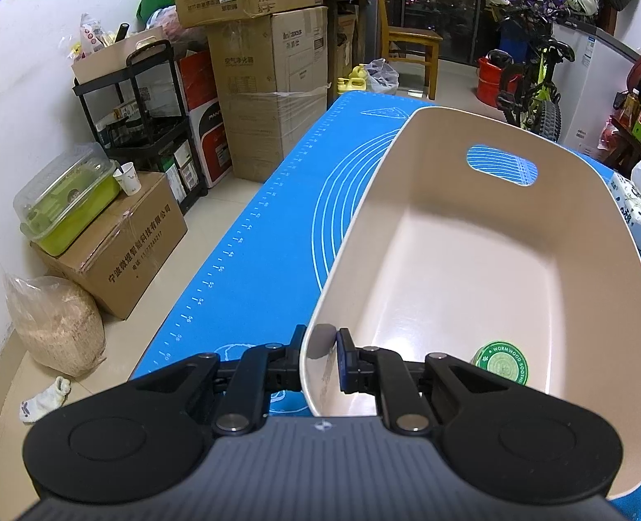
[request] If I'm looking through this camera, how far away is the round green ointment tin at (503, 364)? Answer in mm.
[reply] Approx. 185 mm.
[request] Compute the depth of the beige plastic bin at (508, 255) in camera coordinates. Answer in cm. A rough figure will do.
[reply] Approx. 28 cm.
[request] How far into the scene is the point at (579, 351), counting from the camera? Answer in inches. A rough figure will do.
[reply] Approx. 7 in.
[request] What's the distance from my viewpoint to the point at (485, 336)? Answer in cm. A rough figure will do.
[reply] Approx. 22 cm.
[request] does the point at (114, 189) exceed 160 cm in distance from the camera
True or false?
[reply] False.
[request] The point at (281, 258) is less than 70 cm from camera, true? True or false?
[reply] True.
